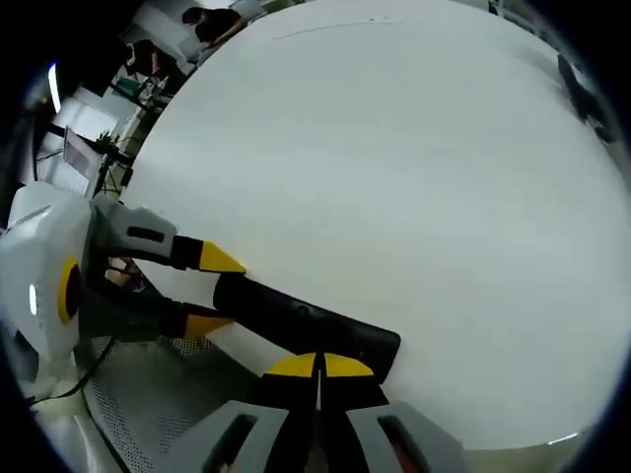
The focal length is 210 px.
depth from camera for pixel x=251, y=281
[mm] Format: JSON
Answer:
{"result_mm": 163}
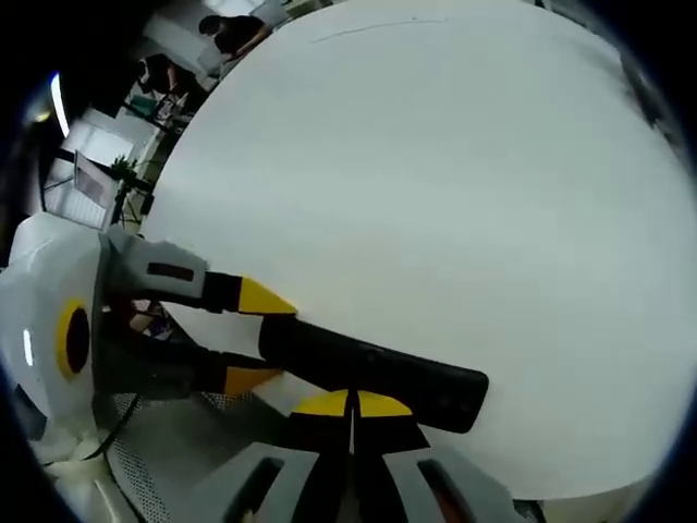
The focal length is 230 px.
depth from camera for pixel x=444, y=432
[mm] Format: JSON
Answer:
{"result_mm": 107}
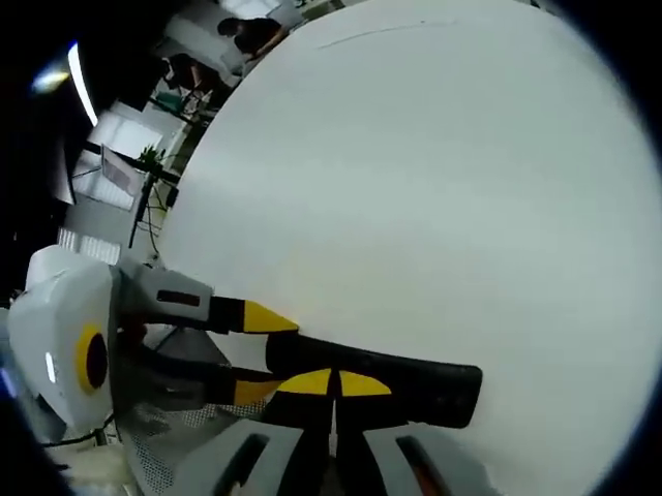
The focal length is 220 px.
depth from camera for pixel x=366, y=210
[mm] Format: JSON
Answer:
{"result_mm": 151}
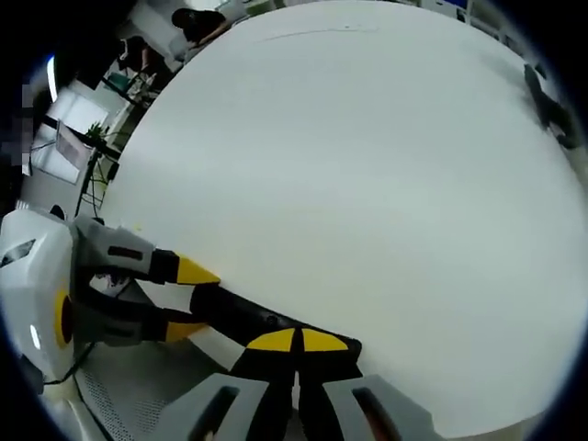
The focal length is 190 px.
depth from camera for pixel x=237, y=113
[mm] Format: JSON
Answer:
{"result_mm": 214}
